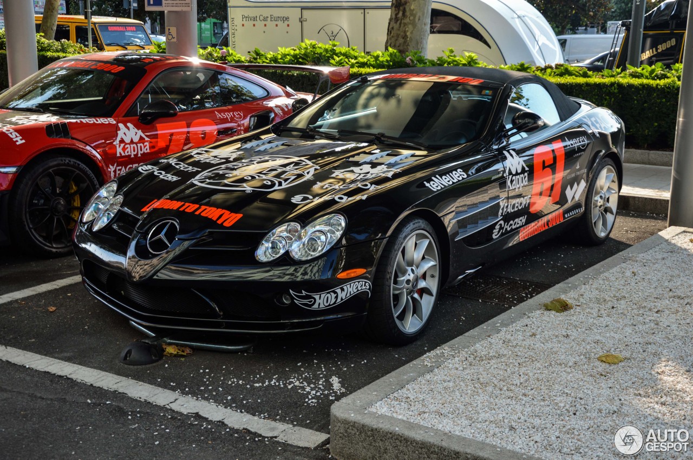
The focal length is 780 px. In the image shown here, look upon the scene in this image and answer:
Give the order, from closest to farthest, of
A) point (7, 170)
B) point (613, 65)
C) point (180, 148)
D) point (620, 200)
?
point (7, 170), point (180, 148), point (620, 200), point (613, 65)

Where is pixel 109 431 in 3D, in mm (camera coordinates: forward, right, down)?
(3357, -1016, 862)

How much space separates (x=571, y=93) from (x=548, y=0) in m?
33.9

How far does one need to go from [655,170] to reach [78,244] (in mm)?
7910

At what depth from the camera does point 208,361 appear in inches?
162

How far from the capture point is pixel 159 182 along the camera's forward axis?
462 cm

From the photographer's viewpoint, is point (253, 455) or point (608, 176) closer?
point (253, 455)

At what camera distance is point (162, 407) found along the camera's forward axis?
3580 mm

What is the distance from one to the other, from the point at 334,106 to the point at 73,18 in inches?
910

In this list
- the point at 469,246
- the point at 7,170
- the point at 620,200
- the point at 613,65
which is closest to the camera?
the point at 469,246

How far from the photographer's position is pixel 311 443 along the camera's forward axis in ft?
10.9

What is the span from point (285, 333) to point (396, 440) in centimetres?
110

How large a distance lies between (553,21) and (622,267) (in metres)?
41.6

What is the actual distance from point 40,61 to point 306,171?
13.8 metres

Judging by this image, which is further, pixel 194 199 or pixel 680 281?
pixel 680 281

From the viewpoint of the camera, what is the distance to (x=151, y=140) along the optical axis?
6570 mm

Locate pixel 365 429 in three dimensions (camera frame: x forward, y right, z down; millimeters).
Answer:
(3105, 74, 791)

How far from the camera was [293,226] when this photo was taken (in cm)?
397

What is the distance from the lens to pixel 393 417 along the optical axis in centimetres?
317

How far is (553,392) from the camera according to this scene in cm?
349

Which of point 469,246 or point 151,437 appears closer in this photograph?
point 151,437

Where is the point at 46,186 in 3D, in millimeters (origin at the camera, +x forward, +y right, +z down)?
(6008, -2299, -332)

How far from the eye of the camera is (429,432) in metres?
3.04
